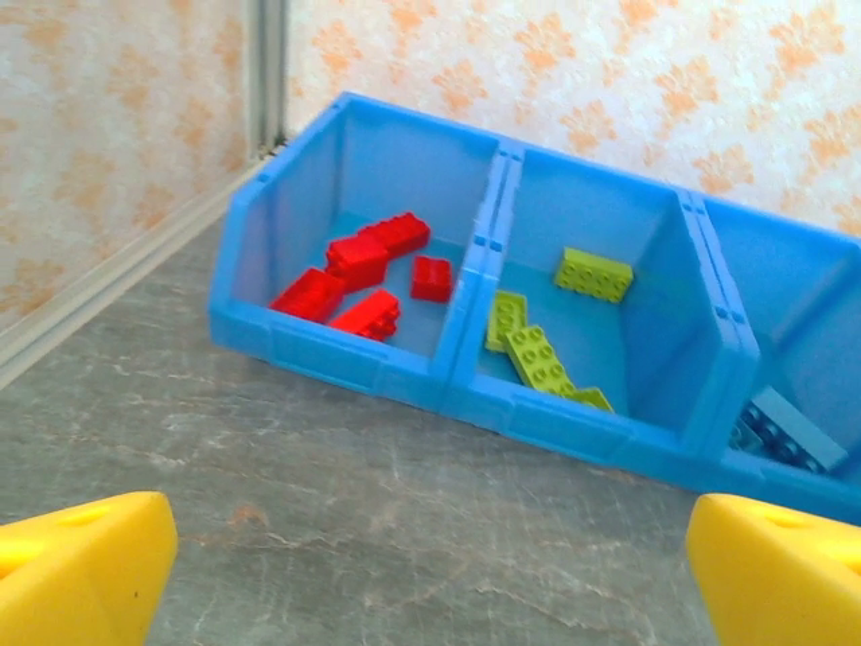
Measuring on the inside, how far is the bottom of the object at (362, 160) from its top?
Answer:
roughly 10.9 cm
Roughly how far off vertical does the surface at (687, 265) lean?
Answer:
roughly 2 deg
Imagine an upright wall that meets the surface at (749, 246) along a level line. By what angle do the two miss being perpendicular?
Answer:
roughly 88 deg
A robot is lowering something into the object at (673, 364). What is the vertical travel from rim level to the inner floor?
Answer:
roughly 10.9 cm
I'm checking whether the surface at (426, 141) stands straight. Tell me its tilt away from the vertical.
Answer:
roughly 3 deg
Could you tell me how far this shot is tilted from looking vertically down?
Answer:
roughly 48 deg
